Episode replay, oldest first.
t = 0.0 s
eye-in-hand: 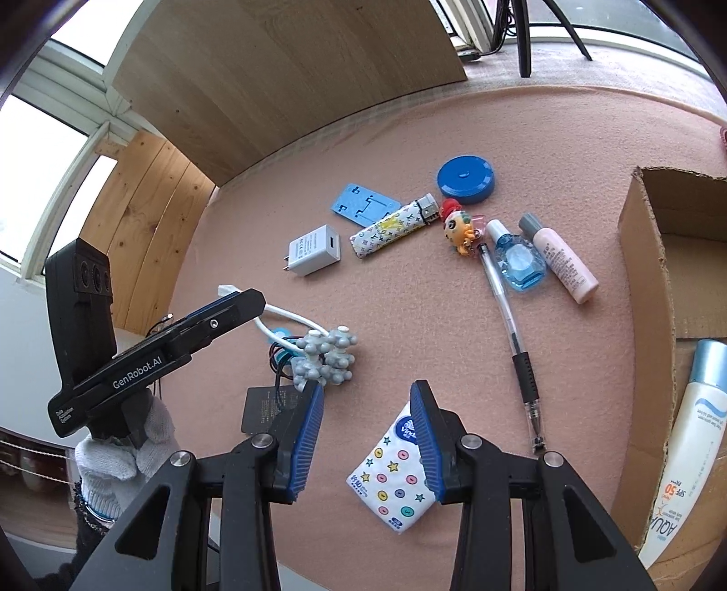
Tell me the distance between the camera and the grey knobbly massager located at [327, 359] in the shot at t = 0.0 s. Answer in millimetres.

209 mm

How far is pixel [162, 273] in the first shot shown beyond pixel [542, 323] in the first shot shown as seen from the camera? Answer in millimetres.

317 mm

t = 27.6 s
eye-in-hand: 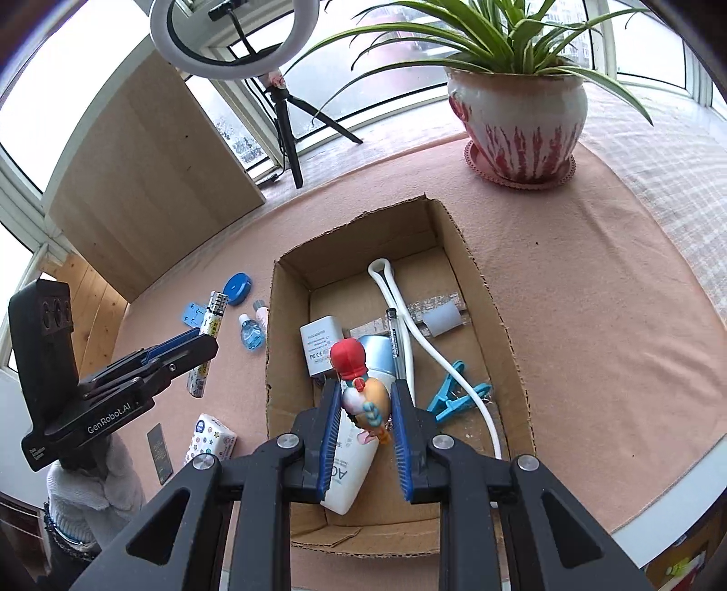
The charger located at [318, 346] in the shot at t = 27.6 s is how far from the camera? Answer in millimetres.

241 mm

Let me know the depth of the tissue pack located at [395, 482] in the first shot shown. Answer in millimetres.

147 mm

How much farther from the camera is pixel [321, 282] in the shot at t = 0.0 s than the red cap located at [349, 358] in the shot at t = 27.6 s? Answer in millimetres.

145 mm

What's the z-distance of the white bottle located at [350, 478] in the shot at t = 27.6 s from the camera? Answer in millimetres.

176 mm

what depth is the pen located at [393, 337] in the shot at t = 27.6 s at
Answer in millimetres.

213 mm

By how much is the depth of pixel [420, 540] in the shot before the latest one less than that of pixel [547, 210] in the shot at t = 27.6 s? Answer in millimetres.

96 mm

